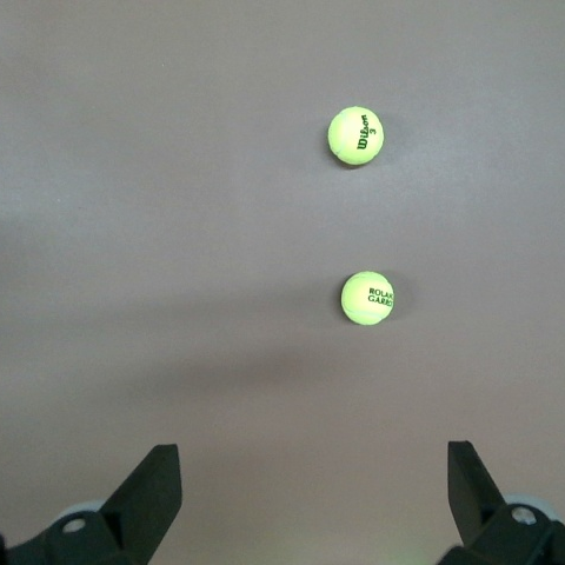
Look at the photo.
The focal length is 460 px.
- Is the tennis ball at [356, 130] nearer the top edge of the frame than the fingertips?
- Yes.
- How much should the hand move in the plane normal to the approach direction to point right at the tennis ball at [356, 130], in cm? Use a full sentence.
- The alignment correction needed for the tennis ball at [356, 130] in the gripper's own frame is 2.9 cm right and 19.7 cm up.
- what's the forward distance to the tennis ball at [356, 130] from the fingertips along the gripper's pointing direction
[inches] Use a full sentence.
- Only counting the approach direction, the tennis ball at [356, 130] is forward of the fingertip plane by 15.7 in.
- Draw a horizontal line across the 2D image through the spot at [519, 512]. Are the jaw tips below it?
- No.
